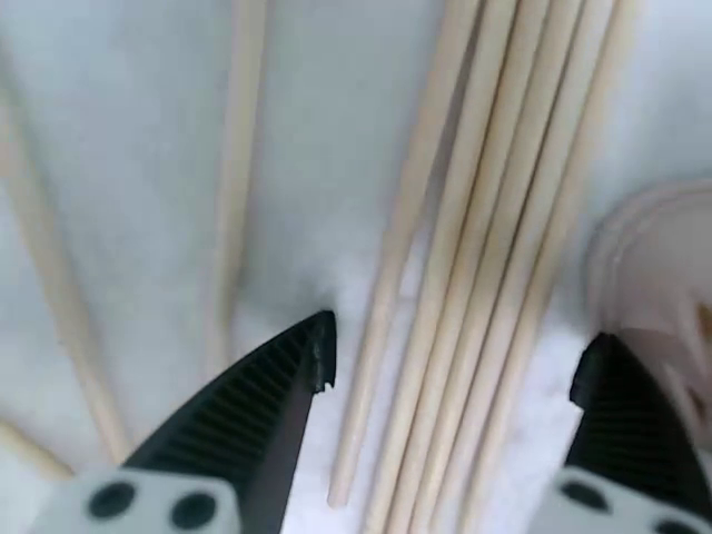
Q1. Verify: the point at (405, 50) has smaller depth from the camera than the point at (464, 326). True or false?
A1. True

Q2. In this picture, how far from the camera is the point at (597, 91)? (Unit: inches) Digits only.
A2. 4.2

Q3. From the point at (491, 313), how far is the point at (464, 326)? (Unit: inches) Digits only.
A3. 0.3

